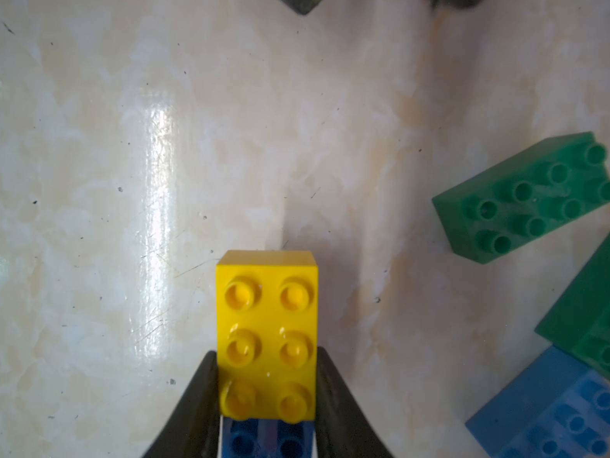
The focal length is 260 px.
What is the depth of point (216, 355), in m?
0.09
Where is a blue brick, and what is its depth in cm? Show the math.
Pixel: (254, 437)
Edge pixels: (222, 437), (312, 441)
Span in the image = √((312 − 222)² + (441 − 437)²) = 90 px
True span ≈ 2.8 cm
Depth = focal length × true span ÷ span in the image = 260 × 2.8 ÷ 90 = 8.1 cm
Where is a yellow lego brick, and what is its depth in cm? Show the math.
Pixel: (267, 282)
Edge pixels: (217, 336), (316, 337)
Span in the image = √((316 − 217)² + (337 − 336)²) = 99 px
True span ≈ 3.1 cm
Depth = focal length × true span ÷ span in the image = 260 × 3.1 ÷ 99 = 8.1 cm
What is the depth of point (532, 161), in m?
0.12
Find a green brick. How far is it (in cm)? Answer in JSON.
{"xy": [551, 184], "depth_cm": 11.2}
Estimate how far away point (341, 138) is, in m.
0.13
